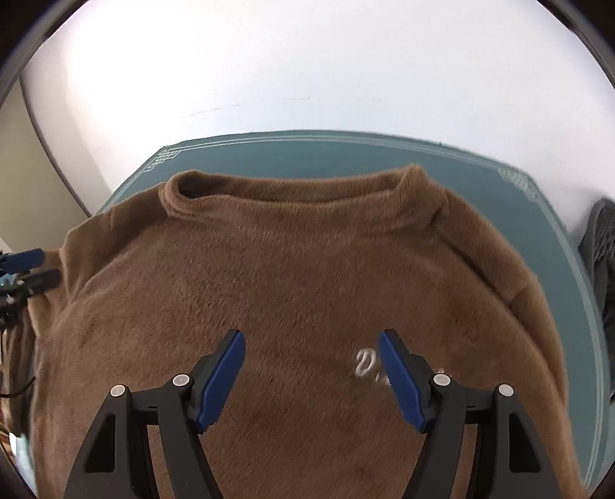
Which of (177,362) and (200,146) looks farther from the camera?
(200,146)

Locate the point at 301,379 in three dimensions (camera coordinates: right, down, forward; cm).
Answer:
(-0.5, 6.5, 12.9)

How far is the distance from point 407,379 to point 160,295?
182mm

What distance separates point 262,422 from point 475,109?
0.466m

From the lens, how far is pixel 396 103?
284mm

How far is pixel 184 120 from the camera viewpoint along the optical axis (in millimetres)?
361

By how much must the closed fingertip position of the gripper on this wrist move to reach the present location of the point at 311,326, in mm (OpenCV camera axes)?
(0, 1, 19)

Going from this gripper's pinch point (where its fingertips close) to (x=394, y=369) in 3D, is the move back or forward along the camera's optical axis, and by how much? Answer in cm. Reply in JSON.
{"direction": "back", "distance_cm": 4.6}

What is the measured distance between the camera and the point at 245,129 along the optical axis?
0.372m

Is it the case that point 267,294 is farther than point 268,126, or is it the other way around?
point 268,126

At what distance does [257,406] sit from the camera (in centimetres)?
12.0

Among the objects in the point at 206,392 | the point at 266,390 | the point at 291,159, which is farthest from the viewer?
the point at 291,159

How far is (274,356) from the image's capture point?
5.45 inches

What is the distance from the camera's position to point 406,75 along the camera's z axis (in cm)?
24.0

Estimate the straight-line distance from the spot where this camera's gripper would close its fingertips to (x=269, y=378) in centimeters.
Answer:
3.9

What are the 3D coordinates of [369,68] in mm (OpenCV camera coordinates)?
(86, -293, 246)

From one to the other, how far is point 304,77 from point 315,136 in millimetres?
107

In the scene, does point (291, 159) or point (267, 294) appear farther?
point (291, 159)

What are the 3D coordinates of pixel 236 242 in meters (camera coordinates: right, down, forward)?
(-0.061, -0.022, 0.187)

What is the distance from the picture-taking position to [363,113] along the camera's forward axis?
31.2 centimetres

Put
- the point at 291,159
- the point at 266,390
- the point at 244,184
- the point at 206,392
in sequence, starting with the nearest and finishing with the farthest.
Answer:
the point at 206,392 → the point at 266,390 → the point at 244,184 → the point at 291,159

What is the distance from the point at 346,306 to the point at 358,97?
1.067 ft

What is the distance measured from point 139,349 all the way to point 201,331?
59 mm

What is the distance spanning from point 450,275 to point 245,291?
149 millimetres

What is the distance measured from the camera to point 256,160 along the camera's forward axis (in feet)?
0.950

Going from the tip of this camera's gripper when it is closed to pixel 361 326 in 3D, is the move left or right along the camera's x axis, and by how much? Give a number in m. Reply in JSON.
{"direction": "right", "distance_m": 0.031}

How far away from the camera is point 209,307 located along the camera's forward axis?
15.8 cm
